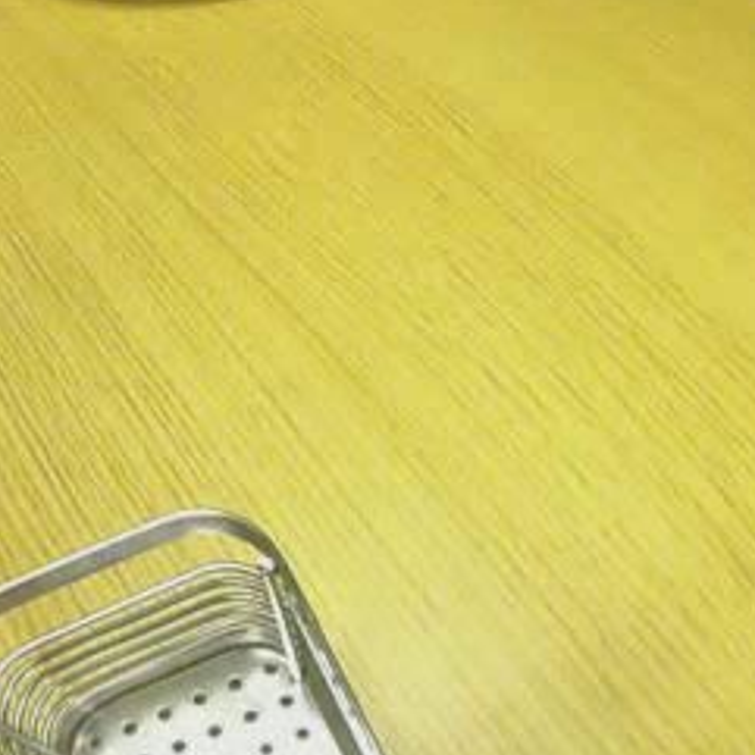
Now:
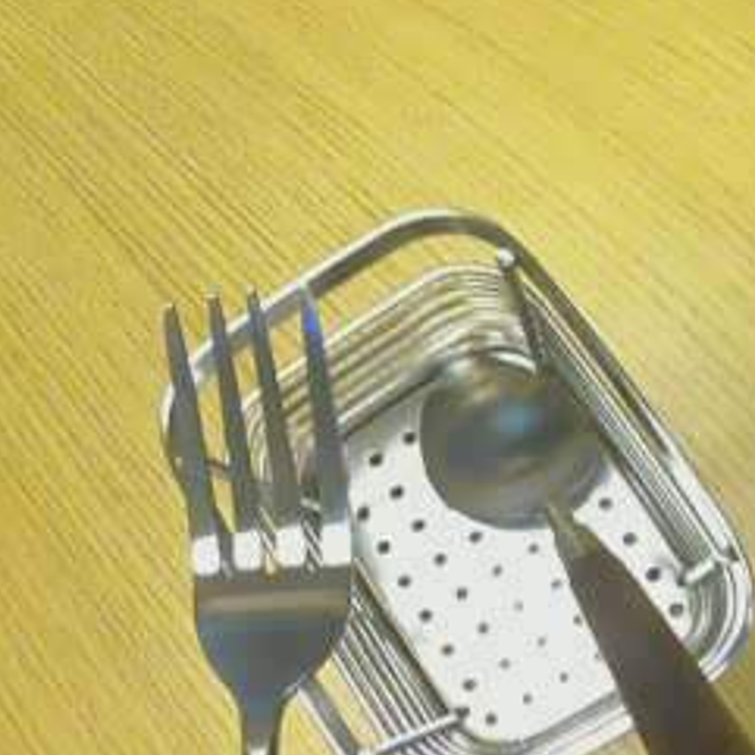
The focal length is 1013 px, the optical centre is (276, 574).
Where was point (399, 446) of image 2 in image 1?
[153, 719]
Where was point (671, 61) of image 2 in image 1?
[488, 388]
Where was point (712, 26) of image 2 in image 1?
[536, 358]
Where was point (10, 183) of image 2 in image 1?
out of view
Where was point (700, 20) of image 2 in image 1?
[526, 351]
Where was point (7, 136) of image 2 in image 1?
out of view
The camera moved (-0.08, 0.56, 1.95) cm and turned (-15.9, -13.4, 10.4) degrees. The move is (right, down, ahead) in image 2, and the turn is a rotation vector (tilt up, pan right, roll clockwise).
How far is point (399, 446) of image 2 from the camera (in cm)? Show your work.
Same point in image 1: (153, 719)
Lens distortion: too large to triangulate
Depth by eye ≈ 26.2 cm
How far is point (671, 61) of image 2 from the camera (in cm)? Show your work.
Same point in image 1: (488, 388)
Lens distortion: too large to triangulate
Depth by eye ≈ 25.2 cm
